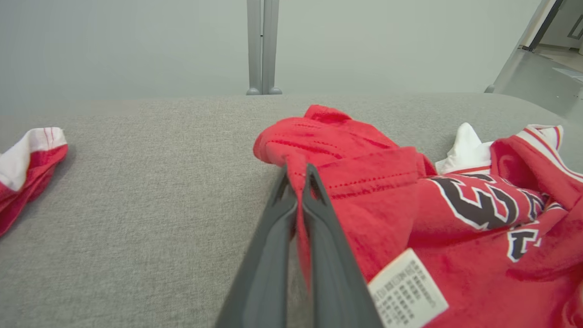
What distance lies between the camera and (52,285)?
138mm

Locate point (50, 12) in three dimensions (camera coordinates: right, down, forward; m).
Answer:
(-0.499, -0.312, 0.444)

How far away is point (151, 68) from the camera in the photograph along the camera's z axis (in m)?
0.572

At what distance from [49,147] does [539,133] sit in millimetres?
465

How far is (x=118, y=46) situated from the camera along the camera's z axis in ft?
1.710

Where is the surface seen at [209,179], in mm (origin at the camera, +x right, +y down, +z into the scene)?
(-74, 14, 212)

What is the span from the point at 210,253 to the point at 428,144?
269mm

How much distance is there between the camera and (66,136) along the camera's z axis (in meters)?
0.245

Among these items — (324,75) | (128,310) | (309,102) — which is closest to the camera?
(128,310)

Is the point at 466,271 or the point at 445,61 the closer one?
the point at 466,271

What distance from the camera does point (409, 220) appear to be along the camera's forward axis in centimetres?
10.1

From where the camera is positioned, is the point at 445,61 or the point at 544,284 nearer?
the point at 544,284

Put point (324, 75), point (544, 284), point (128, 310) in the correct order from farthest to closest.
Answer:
point (324, 75) → point (544, 284) → point (128, 310)

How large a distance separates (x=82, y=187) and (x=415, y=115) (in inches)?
16.14

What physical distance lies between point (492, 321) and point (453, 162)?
0.130 m

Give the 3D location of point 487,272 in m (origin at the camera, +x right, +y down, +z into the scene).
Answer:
(0.125, 0.069, 0.146)

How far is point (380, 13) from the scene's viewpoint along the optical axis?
639 mm

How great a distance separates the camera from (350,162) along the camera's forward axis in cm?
10.8

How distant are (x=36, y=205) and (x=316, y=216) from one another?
9.17 inches

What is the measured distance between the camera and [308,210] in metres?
0.079

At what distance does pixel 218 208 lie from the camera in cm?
19.0

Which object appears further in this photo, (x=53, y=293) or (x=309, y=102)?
(x=309, y=102)

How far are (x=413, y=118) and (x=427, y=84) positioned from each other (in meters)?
0.642
